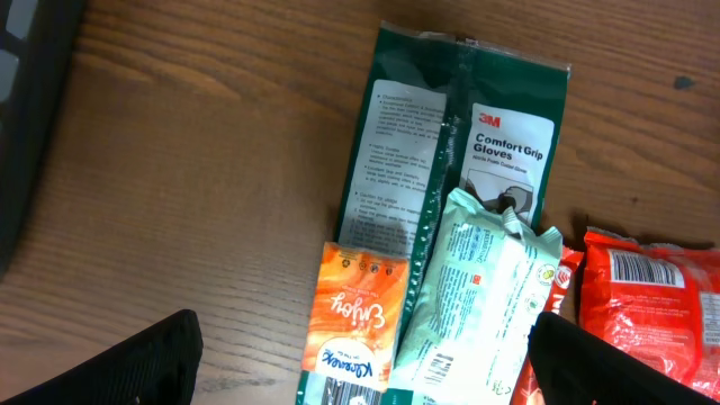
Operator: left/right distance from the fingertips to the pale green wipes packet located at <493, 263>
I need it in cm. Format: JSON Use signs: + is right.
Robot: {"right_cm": 7.7}
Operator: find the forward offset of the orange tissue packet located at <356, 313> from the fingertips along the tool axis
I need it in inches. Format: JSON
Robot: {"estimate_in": 3.3}
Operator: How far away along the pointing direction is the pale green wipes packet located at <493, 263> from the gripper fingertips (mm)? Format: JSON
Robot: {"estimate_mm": 107}
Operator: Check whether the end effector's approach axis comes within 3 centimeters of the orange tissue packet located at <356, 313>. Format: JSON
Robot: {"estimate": false}
